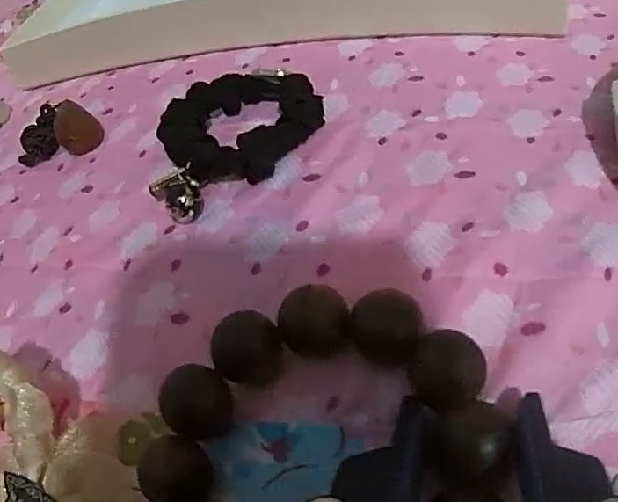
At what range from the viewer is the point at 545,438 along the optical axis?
0.09 m

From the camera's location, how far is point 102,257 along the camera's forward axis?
0.626ft

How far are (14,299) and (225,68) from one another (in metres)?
0.14

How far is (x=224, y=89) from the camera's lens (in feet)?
0.71

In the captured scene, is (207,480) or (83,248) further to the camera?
(83,248)

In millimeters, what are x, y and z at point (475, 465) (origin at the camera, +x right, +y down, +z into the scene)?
(32, 45, 102)

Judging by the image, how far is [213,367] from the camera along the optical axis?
141 millimetres

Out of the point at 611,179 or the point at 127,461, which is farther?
the point at 611,179

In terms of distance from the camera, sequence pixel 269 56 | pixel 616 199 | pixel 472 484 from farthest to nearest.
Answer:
pixel 269 56, pixel 616 199, pixel 472 484

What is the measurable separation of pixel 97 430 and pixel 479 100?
171 mm

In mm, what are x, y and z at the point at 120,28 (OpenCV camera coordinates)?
(-107, -114, 261)

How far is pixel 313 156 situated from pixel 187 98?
0.213ft

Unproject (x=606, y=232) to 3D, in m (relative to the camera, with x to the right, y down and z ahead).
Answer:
(0.086, -0.006, 0.141)

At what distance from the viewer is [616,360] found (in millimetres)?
117

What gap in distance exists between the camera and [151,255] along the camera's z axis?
7.24 inches

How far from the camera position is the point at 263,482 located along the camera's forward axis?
0.408 ft

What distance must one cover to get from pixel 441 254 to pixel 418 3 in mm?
126

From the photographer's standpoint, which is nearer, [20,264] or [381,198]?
[381,198]

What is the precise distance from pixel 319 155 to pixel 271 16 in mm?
91

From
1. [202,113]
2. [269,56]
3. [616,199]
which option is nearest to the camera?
[616,199]

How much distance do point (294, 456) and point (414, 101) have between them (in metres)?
0.14

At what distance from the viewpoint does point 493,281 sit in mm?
142

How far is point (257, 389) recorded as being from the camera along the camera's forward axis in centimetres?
14.1
